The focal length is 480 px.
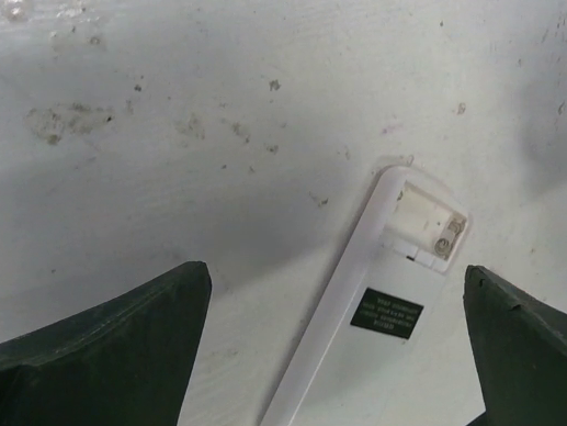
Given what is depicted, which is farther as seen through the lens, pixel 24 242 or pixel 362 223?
pixel 362 223

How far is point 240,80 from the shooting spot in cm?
16.6

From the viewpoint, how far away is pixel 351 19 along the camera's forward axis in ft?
0.58

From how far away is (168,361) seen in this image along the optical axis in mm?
122

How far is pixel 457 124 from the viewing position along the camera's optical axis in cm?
21.3

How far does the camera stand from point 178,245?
0.17m

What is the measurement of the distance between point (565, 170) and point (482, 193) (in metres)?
0.07

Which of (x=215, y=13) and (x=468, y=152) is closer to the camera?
(x=215, y=13)

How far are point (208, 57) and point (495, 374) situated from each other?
12.8cm

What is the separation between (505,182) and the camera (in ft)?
0.78

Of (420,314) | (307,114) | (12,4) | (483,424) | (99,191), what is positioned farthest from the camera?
(483,424)

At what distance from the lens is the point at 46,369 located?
7.7 cm

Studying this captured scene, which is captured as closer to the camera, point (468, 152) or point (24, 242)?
point (24, 242)

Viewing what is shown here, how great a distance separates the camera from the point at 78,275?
159 millimetres

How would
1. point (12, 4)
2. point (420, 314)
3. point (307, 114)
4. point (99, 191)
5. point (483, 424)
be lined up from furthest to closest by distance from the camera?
point (483, 424) > point (420, 314) > point (307, 114) > point (99, 191) > point (12, 4)

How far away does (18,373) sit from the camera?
7.2 centimetres

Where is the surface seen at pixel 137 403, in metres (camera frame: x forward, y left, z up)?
(0.107, 0.031, -0.041)

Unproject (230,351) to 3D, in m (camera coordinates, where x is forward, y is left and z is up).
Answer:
(0.191, 0.020, -0.055)

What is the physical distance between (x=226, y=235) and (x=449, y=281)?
0.12 metres

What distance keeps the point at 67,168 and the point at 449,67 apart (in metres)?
0.15

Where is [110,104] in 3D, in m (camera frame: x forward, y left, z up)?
(0.151, 0.051, 0.032)

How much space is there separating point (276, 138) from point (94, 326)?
0.326 ft

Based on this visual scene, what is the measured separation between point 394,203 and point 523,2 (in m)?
0.12
